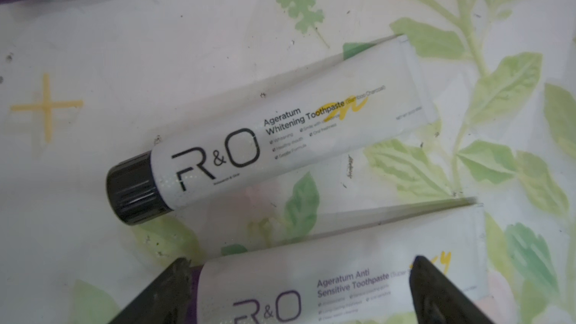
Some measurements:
(1) What is the depth gap between the gripper fingertips and the white toothpaste tube seen at (365,100), along the approach direction only in m? Return JSON.
Solution: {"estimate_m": 0.056}
(2) What translation, sideways and vertical only, points the jaws at the white toothpaste tube seen at (365,100) in m? Return JSON. Use signs: + is right and up.
Solution: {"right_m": 0.029, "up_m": 0.044}
